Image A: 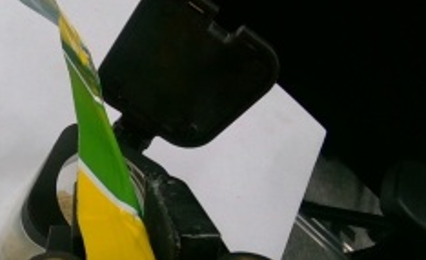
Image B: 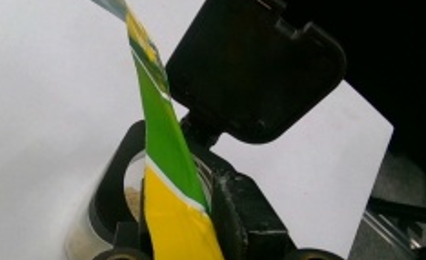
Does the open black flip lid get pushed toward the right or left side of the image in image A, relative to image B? Left
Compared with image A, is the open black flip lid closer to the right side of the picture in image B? Yes
